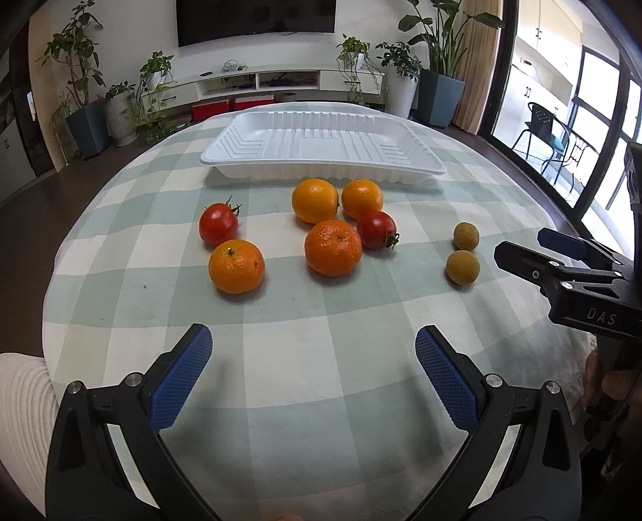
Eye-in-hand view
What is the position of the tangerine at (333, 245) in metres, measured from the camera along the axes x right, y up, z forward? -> [0.013, 0.009, 0.166]
